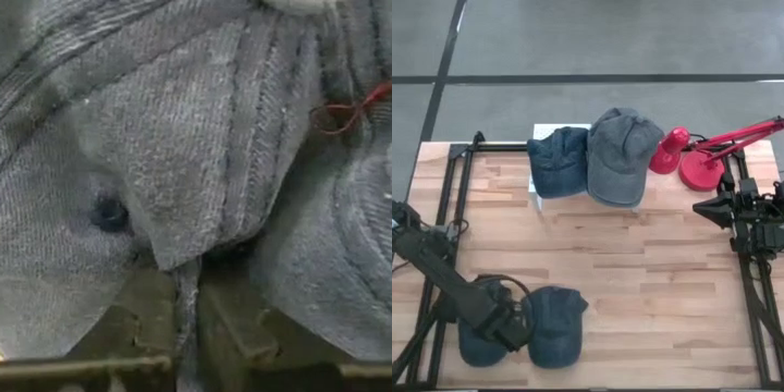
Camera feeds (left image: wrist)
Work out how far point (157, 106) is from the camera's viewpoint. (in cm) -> I'd estimate 7.9 centimetres.
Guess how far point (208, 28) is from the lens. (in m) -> The camera is 0.078 metres from point (208, 28).
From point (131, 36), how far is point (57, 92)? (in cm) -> Somewhere around 1.8 centimetres.
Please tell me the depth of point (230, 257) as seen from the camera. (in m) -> Roughly 0.098 metres from the viewpoint.
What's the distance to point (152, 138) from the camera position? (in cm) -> Approximately 8.0 centimetres.
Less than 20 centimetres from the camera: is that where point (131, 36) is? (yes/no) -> yes
